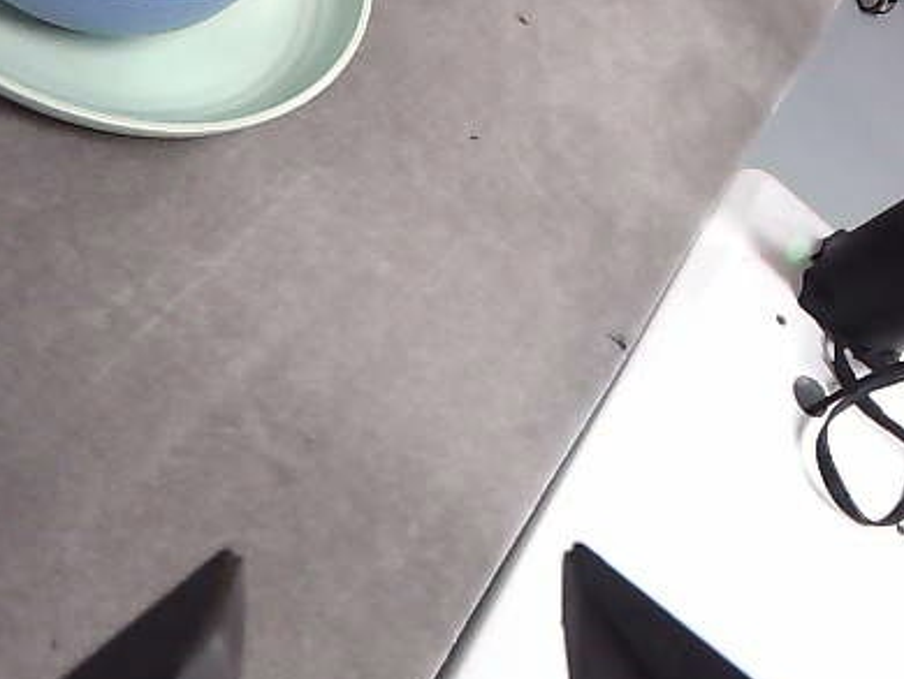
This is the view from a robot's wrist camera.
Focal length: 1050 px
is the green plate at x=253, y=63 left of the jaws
yes
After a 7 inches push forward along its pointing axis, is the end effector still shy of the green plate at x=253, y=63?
yes
